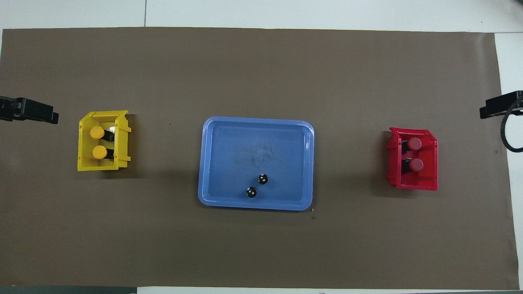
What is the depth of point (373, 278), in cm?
81.4
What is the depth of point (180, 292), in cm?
81.2
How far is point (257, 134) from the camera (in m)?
0.86
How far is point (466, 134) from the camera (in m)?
0.86
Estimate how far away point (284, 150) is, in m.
0.85
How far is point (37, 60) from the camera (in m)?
0.89
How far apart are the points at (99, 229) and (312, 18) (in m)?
0.93
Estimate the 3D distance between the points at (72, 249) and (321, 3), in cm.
107.7
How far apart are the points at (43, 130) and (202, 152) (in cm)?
50.0
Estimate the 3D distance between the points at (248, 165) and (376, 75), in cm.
49.1
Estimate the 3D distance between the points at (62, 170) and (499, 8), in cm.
147.3
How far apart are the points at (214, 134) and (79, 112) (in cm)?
42.9
